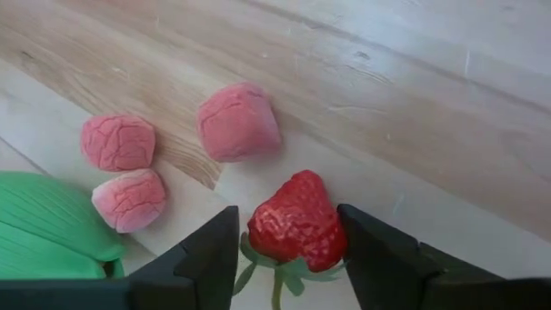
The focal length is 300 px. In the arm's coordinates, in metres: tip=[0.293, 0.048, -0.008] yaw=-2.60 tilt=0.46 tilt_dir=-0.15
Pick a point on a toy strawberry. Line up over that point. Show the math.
Toy strawberry: at (295, 244)
Spot straight below the gripper: (289, 215)
Gap right in the picture: about 0.007 m
Gap up in the picture: about -0.004 m
Picture right, in the arm's axes = (cos(yaw), sin(yaw)) = (cos(-2.60), sin(-2.60)) = (-0.857, -0.516)
Picture up, in the arm's axes = (-sin(yaw), cos(yaw)) = (0.516, -0.857)
Move = gap right * picture right + gap up * picture up = 0.007 * (-0.857, -0.516) + (-0.004) * (0.516, -0.857) = (-0.008, 0.000) m
New position = tip + move = (0.293, 0.048) + (-0.008, 0.000) = (0.285, 0.048) m
Length of the move = sqrt((-0.008)^2 + 0.000^2) = 0.008 m
Already lined up (within 0.02 m)? 0.008 < 0.02, so yes
